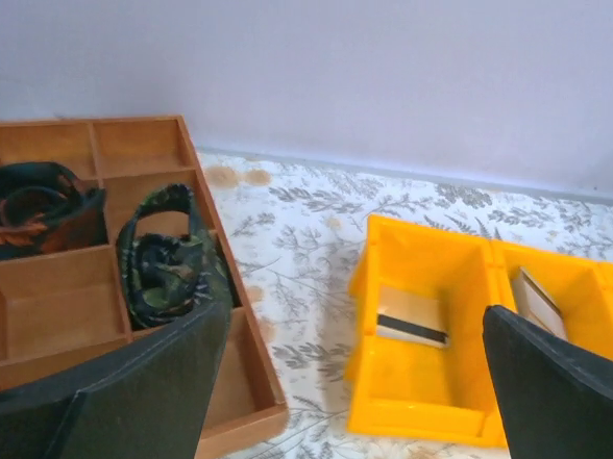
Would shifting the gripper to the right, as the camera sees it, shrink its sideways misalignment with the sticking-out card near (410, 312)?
yes
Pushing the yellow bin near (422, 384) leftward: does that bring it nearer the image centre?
yes
